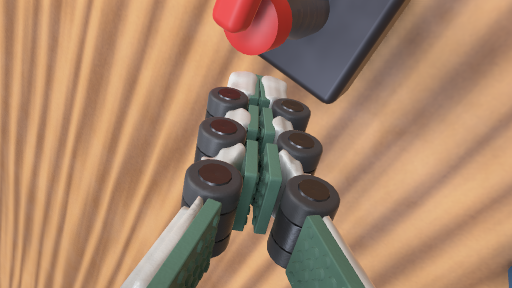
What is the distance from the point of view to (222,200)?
0.087m

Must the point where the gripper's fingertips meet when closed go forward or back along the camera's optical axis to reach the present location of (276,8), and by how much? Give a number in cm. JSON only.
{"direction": "forward", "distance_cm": 4.3}

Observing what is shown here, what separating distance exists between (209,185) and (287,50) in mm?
216

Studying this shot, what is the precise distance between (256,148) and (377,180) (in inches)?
11.16

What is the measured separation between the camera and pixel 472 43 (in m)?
0.278

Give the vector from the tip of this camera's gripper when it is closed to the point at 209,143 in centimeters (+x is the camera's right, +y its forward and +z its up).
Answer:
(-1.3, -4.2, -1.2)

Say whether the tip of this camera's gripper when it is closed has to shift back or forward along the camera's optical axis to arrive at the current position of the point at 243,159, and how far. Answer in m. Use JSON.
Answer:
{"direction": "back", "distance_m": 0.040}

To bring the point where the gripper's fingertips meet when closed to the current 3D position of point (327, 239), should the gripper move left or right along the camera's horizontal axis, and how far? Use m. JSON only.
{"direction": "right", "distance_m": 0.017}

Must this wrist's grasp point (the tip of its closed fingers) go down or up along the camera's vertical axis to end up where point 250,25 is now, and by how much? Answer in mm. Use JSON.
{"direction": "up", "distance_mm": 52}

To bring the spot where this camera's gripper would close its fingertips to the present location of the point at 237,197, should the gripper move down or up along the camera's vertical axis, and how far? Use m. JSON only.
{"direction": "down", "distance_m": 0.025}

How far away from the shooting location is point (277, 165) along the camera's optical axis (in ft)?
0.338

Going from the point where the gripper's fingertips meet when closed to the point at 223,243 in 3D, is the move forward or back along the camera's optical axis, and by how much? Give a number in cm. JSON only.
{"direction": "back", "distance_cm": 5.1}

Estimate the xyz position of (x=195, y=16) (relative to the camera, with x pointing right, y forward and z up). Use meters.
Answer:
(-0.066, 0.396, 0.139)

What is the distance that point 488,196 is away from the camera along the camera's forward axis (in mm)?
315

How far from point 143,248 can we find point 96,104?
10.29 inches

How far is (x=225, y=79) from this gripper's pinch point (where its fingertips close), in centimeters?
26.8

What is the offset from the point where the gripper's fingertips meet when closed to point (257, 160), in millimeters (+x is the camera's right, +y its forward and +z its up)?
(1, -46, -17)

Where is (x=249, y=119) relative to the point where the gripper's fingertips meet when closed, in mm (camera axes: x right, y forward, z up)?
(-2, -28, -4)

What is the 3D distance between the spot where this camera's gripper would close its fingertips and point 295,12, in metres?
0.102

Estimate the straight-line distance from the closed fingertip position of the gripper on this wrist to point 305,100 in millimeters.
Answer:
227
